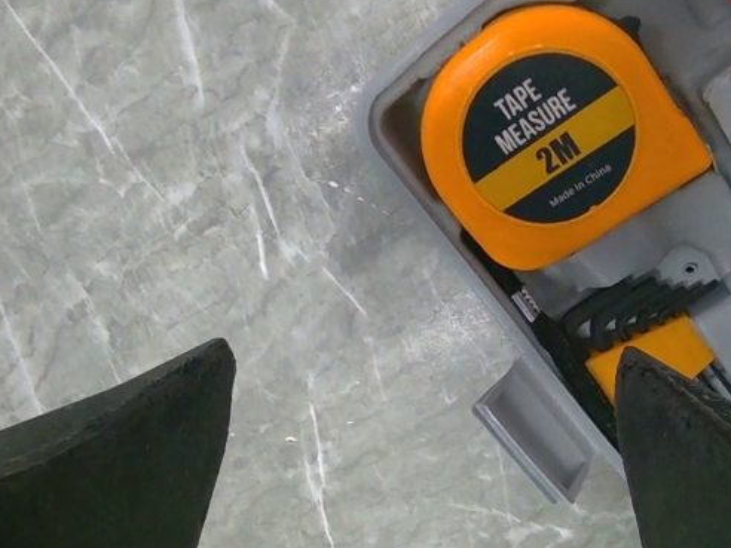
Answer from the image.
Figure out whether point (449, 520) or point (404, 122) is nearer the camera.
Point (404, 122) sits closer.
0.4 meters: is point (192, 51) farther than that from the camera?
No
Depth comparison between point (456, 202) and point (379, 236): which is farther?
It would be point (379, 236).
